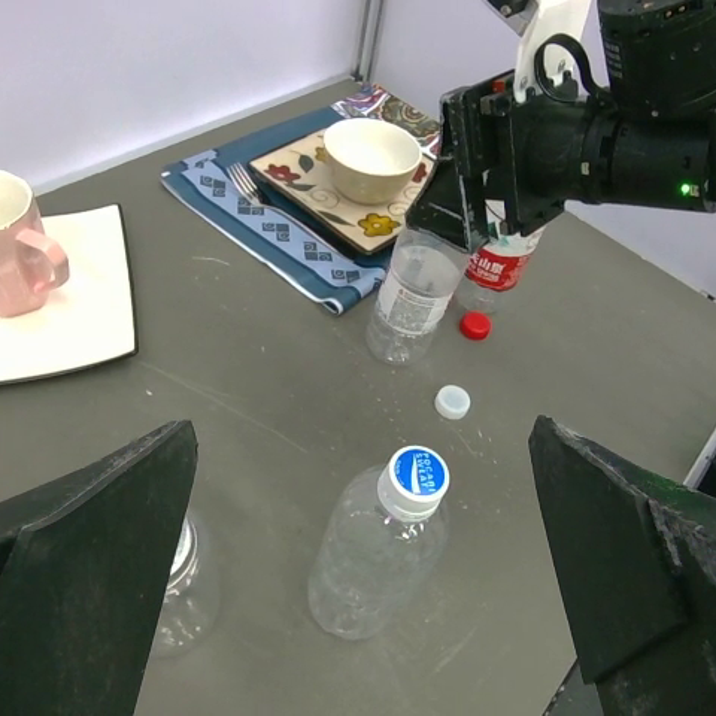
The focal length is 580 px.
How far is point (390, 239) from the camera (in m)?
0.67
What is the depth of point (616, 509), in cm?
9.8
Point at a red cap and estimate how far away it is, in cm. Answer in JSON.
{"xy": [476, 324], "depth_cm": 61.8}
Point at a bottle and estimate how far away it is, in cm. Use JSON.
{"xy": [387, 533], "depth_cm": 29.3}
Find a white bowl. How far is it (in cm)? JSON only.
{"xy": [373, 155], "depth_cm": 72.0}
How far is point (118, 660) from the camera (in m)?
0.11
